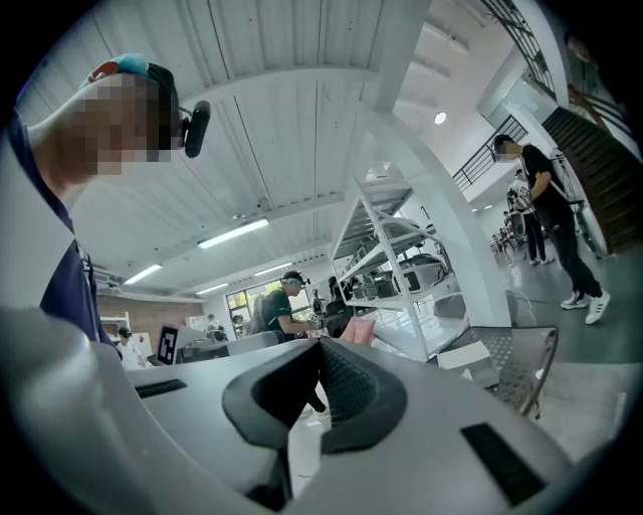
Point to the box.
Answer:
[463, 356]

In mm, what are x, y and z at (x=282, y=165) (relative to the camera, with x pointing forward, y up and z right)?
(1645, 1119, -483)

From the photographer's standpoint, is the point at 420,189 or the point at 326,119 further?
the point at 326,119

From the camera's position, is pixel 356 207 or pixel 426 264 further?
pixel 356 207

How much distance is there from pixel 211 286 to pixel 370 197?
4519mm

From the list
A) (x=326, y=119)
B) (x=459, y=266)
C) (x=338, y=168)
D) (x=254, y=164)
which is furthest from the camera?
(x=338, y=168)

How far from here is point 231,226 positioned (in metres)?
2.270

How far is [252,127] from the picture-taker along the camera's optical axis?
108.3cm

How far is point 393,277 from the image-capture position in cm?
118.4

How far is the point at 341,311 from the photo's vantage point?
2.036m

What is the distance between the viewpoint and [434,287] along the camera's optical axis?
91.0cm

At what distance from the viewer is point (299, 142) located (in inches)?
56.06

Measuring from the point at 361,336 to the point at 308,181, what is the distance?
6.776 ft

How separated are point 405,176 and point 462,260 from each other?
0.773 m

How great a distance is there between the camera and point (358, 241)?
6.902 feet

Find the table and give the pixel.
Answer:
(524, 360)

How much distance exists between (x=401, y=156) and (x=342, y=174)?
123.6cm

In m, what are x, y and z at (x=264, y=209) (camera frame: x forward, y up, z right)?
(2.254, 0.760, -0.915)

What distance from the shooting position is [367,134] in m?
1.308
